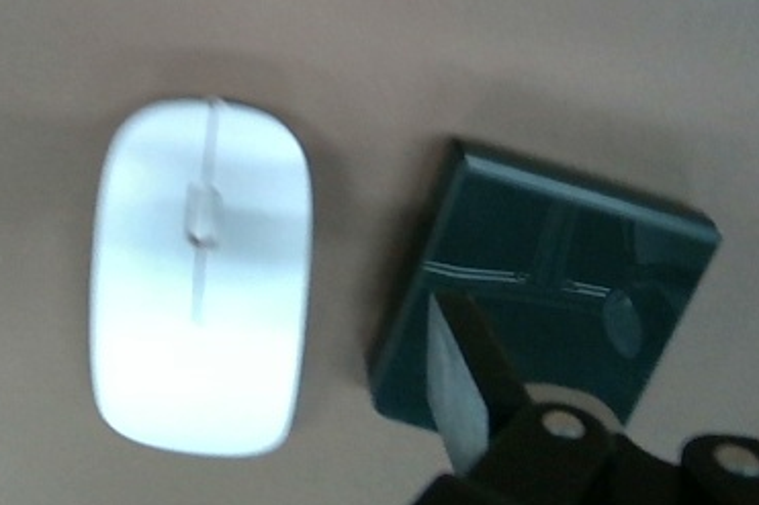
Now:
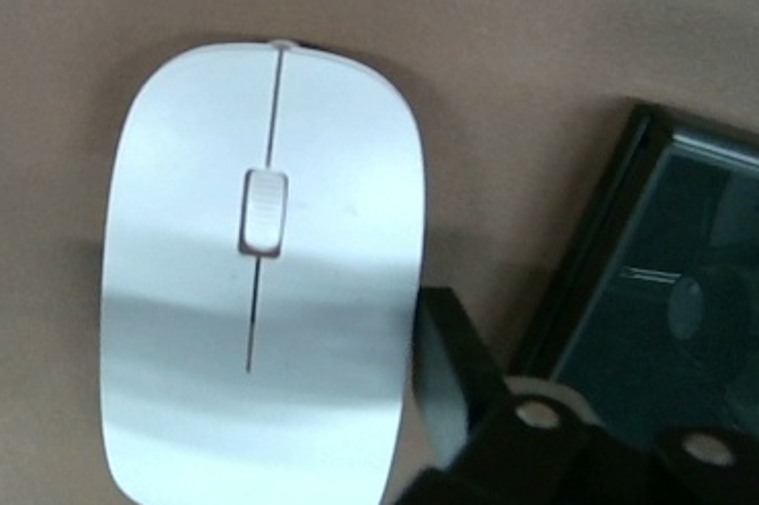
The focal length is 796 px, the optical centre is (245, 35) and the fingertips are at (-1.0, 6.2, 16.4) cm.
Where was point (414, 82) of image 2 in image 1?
[304, 126]
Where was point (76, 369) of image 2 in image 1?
[66, 330]
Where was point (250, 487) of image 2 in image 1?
[195, 401]
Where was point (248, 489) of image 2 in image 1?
[194, 403]
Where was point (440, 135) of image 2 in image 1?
[323, 162]
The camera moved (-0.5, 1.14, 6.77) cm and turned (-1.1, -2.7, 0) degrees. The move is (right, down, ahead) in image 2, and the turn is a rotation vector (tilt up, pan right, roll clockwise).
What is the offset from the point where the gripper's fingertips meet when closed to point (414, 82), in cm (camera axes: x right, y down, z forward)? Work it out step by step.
Same point in image 1: (304, 126)
Lens distortion: small
With the camera's turn undone = (304, 126) rotated by (1.1, 2.7, 0) degrees = (342, 111)
Disparity in x = 342 - 414 = -72 px
Pixels from centre = 342 - 245 = 97 px
Depth = (focal length * move right - pixels from centre * move ahead) / disparity = (796 * (-0.5) - 97 * 6.77) / (-72) = (-398 - 656.69) / (-72) = -1054.69 / (-72) = 14.6 cm
Right of the camera = (x - centre x) * depth / focal length = (414 - 245) * 14.6 / 796 = 3.1 cm
Down from the camera = (y - centre y) * depth / focal length = (82 - 35) * 14.6 / 796 = 0.9 cm
Offset = (right, down, depth) - fingertips = (3.1, 0.9, 14.6) - (-1.0, 6.2, 16.4) = (4.1, -5.3, -1.8) cm
If I closed now, would that point be between the fingertips? no
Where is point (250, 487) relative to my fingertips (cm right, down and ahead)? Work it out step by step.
Same point in image 1: (195, 401)
Lens distortion: small
With the camera's turn undone = (195, 401) rotated by (1.1, 2.7, 0) degrees = (233, 382)
Disparity in y = 382 - 487 = -105 px
Pixels from centre = 382 - 35 = 347 px
Depth = (focal length * move down - pixels from centre * move ahead) / disparity = (796 * 1.14 - 347 * 6.77) / (-105) = (907.44 - 2349.19) / (-105) = -1441.75 / (-105) = 13.7 cm
Right of the camera = (x - centre x) * depth / focal length = (250 - 245) * 13.7 / 796 = 0.1 cm
Down from the camera = (y - centre y) * depth / focal length = (487 - 35) * 13.7 / 796 = 7.8 cm
Offset = (right, down, depth) - fingertips = (0.1, 7.8, 13.7) - (-1.0, 6.2, 16.4) = (1.1, 1.6, -2.7) cm
If I closed now, would that point be between the fingertips? maybe
